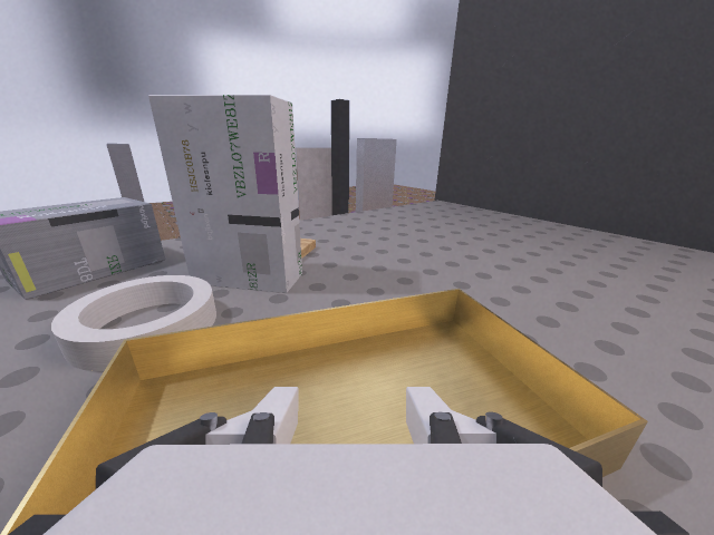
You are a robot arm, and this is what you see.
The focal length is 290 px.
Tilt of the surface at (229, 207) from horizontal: 90 degrees
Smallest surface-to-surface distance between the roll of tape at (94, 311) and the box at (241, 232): 2.6 centimeters
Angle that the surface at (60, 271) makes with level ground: 90 degrees
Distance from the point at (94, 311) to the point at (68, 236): 12.1 centimeters
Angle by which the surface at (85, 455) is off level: 90 degrees
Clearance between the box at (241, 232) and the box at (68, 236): 7.9 centimeters
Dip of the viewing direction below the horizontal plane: 23 degrees
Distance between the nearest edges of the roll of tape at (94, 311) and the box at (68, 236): 9.1 centimeters
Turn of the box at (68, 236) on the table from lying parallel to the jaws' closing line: 57 degrees
